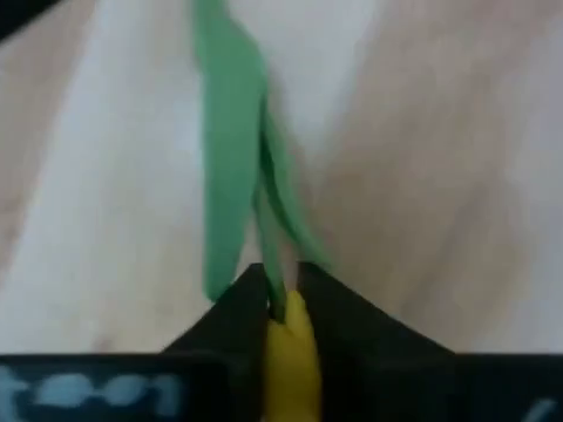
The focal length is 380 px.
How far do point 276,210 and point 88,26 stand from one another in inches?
3.41

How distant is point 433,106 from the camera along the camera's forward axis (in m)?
0.110

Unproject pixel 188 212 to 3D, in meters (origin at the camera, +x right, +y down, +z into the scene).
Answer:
(-0.030, 0.001, 0.119)

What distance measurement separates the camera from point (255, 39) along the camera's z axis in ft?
0.374

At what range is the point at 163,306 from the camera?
0.123 metres

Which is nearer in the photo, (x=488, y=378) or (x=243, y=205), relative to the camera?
(x=488, y=378)

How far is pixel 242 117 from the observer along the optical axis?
0.371 ft

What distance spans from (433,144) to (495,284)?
0.043m

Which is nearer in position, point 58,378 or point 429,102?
point 58,378

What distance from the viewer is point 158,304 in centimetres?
12.3

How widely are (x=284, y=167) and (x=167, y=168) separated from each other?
3.8cm

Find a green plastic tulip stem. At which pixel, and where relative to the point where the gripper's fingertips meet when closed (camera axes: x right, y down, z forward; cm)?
(272, 253), offset (-0.4, -0.7, 0.5)

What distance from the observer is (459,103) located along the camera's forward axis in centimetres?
10.9

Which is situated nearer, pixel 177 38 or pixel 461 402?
pixel 461 402

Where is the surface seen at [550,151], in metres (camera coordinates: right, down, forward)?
(0.072, -0.016, 0.107)

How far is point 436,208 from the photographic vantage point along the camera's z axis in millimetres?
112

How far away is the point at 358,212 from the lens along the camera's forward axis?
0.375 ft

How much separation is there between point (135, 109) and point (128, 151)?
1.4 cm
